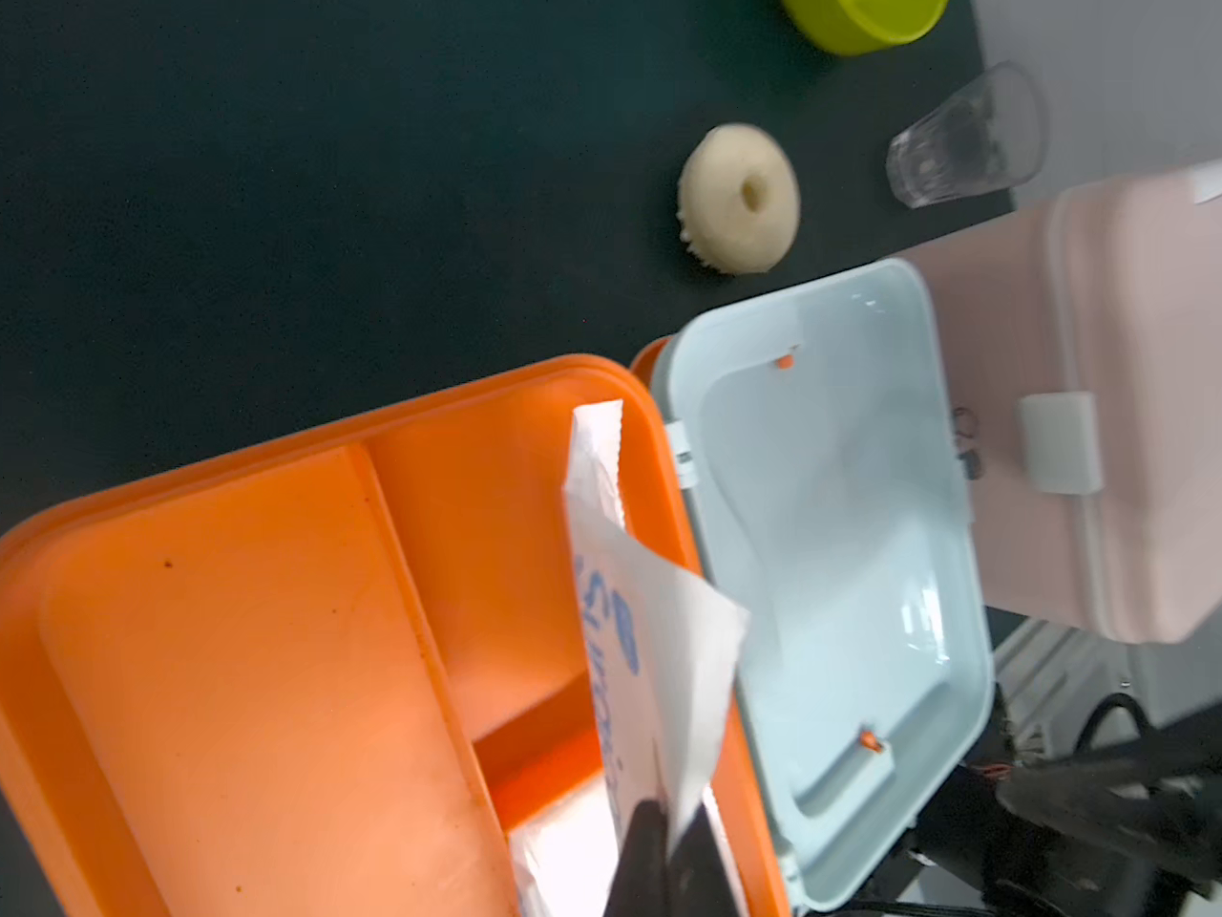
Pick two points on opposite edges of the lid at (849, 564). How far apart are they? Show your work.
Physical size ≈ 21.7 cm
Opposite edges: (777, 292), (915, 812)
Size in pixels = √((915 - 777)² + (812 - 292)²) = 538 px
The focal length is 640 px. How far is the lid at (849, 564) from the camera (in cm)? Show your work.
Distance from the camera = focal length × physical size / size in pixels = 640 × 21.7 / 538 = 25.8 cm
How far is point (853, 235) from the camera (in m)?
0.403
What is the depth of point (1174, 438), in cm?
30.2
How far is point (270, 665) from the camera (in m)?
0.161
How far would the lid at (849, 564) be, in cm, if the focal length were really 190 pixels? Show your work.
Distance from the camera = focal length × physical size / size in pixels = 190 × 21.7 / 538 = 7.7 cm
